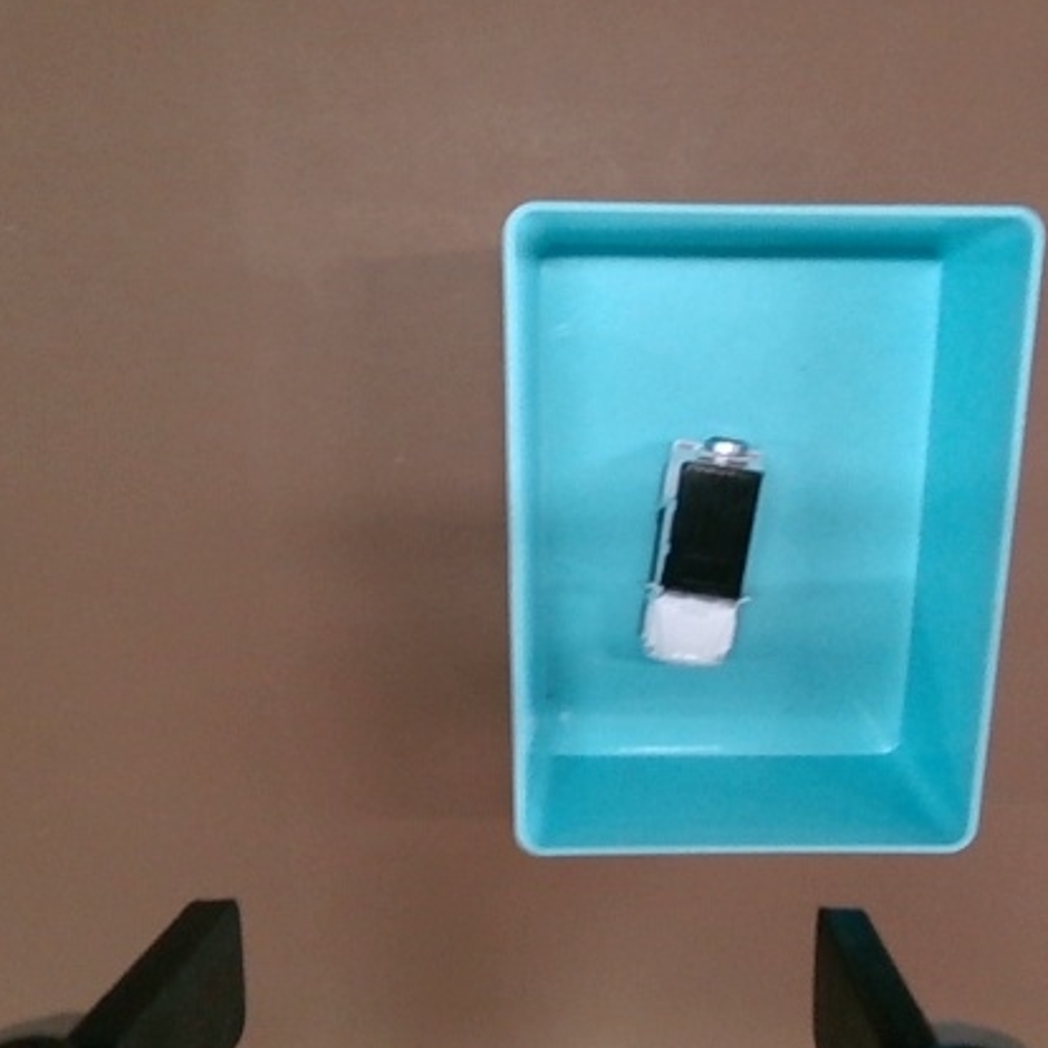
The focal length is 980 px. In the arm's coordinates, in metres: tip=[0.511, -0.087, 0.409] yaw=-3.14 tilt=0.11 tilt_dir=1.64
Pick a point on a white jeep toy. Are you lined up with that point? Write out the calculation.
White jeep toy: at (708, 554)
Where the gripper would land: (571, 521)
Error right in the picture ~ 0.073 m
Error up in the picture ~ -0.009 m
Picture right, in the arm's axes = (cos(yaw), sin(yaw)) = (cos(-3.14), sin(-3.14)) = (-1.000, -0.002)
Picture up, in the arm's axes = (-sin(yaw), cos(yaw)) = (0.002, -1.000)
Move = error right * picture right + error up * picture up = 0.073 * (-1.000, -0.002) + (-0.009) * (0.002, -1.000) = (-0.073, 0.009) m
Goal = tip + move = (0.511, -0.087) + (-0.073, 0.009) = (0.438, -0.078) m
Distance to move = sqrt((-0.073)**2 + 0.009**2) = 0.074 m
Lined up (within 0.02 m)? 0.074 >= 0.02, so no
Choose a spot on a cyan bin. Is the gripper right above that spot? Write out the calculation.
Cyan bin: at (859, 448)
Where the gripper would land: (571, 521)
Error right in the picture ~ 0.164 m
Error up in the picture ~ 0.042 m
Picture right, in the arm's axes = (cos(yaw), sin(yaw)) = (cos(-3.14), sin(-3.14)) = (-1.000, -0.002)
Picture up, in the arm's axes = (-sin(yaw), cos(yaw)) = (0.002, -1.000)
Move = error right * picture right + error up * picture up = 0.164 * (-1.000, -0.002) + 0.042 * (0.002, -1.000) = (-0.164, -0.042) m
Goal = tip + move = (0.511, -0.087) + (-0.164, -0.042) = (0.347, -0.129) m
Distance to move = sqrt((-0.164)**2 + (-0.042)**2) = 0.169 m
Lined up (within 0.02 m)? 0.169 >= 0.02, so no
